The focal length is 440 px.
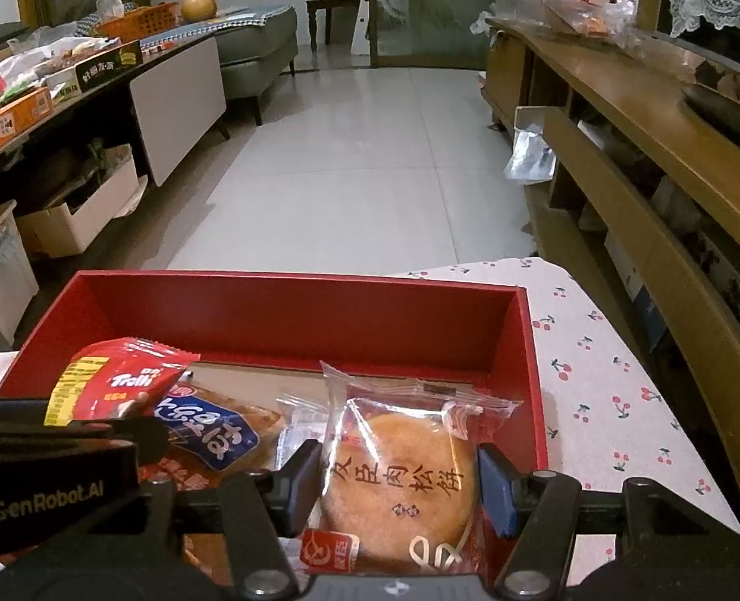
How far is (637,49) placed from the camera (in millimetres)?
633

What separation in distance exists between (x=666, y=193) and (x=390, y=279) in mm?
307

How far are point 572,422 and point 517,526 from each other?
0.175m

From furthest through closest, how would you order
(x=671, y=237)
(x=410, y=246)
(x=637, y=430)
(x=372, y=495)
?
(x=410, y=246) → (x=671, y=237) → (x=637, y=430) → (x=372, y=495)

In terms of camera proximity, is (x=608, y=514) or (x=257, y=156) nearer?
(x=608, y=514)

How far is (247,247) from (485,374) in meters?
0.741

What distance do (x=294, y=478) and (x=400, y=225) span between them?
0.870 metres

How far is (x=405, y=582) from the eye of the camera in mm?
53

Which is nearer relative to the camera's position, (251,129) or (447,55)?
(251,129)

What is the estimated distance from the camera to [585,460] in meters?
0.219

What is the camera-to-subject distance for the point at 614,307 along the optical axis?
536 mm

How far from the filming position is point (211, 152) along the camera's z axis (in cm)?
133.6

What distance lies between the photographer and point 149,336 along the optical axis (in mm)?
283

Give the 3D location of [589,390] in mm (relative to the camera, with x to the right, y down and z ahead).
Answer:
(140, 55, 254)

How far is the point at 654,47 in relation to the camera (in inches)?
23.98

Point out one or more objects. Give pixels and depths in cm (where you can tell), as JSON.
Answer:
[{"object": "cherry-print cloth", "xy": [618, 411], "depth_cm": 24.1}, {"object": "blue-label pack", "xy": [214, 429], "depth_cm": 21.0}, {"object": "clear-wrapped round meat floss cake", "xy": [398, 482]}, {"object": "red box", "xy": [285, 304], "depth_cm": 24.8}]

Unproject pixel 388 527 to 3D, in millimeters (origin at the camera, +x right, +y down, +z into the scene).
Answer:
(5, 64, 114)

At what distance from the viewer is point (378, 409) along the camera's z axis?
14.0 cm
